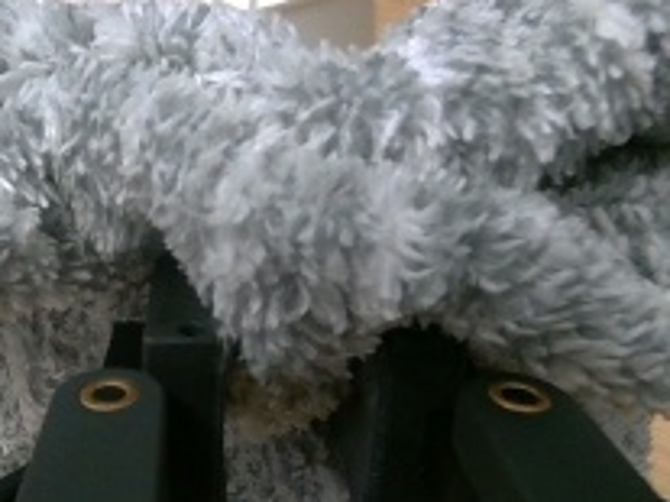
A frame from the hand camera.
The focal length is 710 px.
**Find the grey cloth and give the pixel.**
(x=296, y=208)

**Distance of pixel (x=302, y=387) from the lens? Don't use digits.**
eight centimetres

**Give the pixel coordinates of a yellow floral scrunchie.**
yellow floral scrunchie not visible

